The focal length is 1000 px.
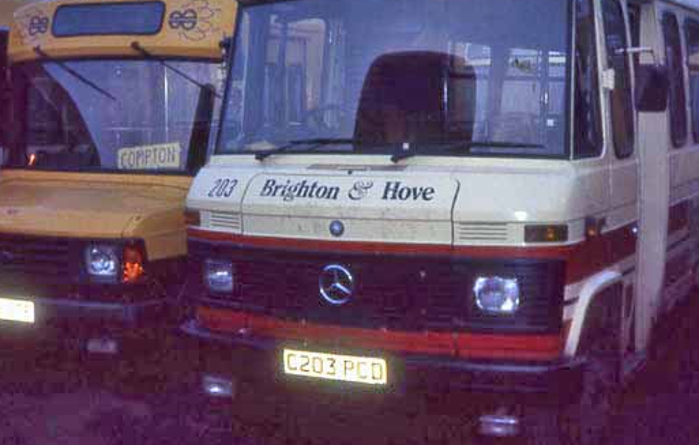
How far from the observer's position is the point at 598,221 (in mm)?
5262

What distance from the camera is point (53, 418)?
673cm

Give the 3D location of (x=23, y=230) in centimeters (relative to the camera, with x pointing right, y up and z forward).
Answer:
(-227, -6, 697)

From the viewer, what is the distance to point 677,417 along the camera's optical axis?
263 inches

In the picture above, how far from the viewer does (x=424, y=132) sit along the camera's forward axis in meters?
5.36

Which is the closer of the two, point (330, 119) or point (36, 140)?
point (330, 119)

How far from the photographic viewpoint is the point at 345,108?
18.5ft

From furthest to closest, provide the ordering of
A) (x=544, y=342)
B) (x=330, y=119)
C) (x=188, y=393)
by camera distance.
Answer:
(x=188, y=393) > (x=330, y=119) > (x=544, y=342)

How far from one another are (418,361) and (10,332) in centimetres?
362

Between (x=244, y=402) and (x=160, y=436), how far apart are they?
3.68 feet

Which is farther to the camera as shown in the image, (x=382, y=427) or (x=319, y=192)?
(x=382, y=427)

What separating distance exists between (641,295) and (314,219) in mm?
2437

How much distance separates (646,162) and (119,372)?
431 cm

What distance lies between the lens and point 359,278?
511cm

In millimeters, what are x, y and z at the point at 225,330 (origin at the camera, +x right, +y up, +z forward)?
(-691, -600, 5587)

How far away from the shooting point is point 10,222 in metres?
7.05

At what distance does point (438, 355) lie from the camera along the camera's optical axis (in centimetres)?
494

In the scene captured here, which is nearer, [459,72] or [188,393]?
[459,72]

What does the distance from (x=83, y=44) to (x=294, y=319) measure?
151 inches

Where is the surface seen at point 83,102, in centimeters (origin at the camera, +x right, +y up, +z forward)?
(-215, 97, 809)

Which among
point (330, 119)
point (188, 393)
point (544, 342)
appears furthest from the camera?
point (188, 393)

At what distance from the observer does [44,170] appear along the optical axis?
27.0 ft

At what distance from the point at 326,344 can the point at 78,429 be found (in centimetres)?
221
